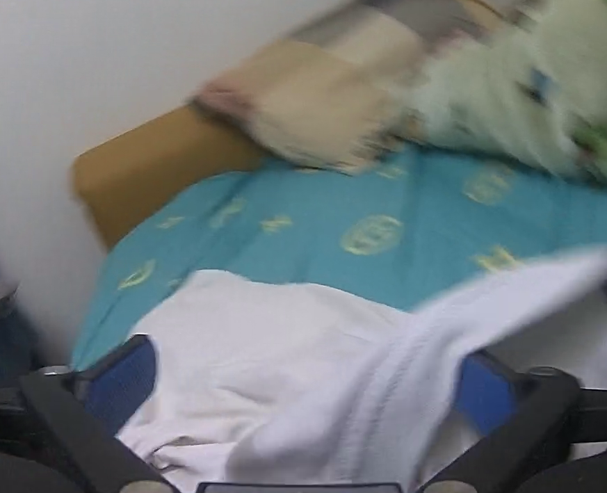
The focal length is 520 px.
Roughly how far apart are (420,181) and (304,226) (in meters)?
0.178

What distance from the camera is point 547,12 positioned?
0.515 m

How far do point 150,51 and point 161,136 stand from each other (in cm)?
23.1

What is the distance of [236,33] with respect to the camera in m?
1.172

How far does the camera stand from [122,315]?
2.183 ft

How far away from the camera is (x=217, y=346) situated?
0.476 metres

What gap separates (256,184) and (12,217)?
69.6 cm

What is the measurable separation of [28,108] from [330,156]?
0.772 metres

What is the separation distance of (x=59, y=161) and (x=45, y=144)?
2.25 inches

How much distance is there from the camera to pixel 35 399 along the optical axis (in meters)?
0.081

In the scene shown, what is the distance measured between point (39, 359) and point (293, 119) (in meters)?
1.003

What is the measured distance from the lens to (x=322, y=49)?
1.017 m

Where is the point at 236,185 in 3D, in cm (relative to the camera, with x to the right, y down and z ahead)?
(-13.2, -12.0, 101.1)

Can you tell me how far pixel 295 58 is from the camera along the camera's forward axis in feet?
3.343

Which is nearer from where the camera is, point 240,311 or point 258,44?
point 240,311

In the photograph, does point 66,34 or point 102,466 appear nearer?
point 102,466

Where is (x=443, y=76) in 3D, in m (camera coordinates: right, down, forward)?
(0.207, -0.248, 0.716)

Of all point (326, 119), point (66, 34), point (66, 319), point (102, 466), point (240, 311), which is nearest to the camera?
point (102, 466)

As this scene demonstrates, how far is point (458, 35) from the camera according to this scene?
1.036 metres

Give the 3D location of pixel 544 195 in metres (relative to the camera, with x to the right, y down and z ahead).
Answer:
(0.280, -0.056, 0.557)

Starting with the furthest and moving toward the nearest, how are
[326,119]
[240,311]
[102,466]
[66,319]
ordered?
[66,319]
[326,119]
[240,311]
[102,466]

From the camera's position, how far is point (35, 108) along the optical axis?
1119mm

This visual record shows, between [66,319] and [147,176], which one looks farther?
[66,319]
